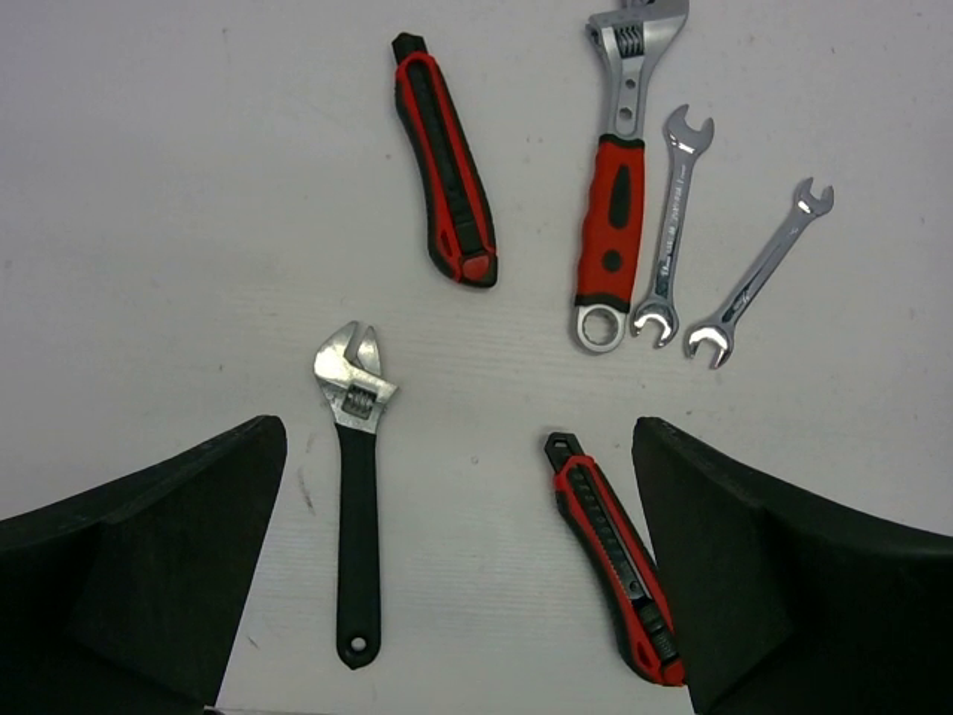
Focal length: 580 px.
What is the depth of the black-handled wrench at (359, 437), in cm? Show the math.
Physical size ≈ 18.3 cm
Endpoints: (350, 322), (378, 652)
Apparent size = √((378 - 350)² + (652 - 322)²) = 331 px
Depth = focal length · physical size / apparent size = 580 · 18.3 / 331 = 32.1 cm
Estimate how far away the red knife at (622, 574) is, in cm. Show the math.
Physical size ≈ 15.2 cm
Endpoints: (561, 433), (670, 685)
Apparent size = √((670 - 561)² + (685 - 433)²) = 275 px
Depth = focal length · physical size / apparent size = 580 · 15.2 / 275 = 32.1 cm
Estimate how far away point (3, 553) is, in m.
0.07
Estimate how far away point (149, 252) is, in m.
0.33
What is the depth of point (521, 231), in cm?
35.4
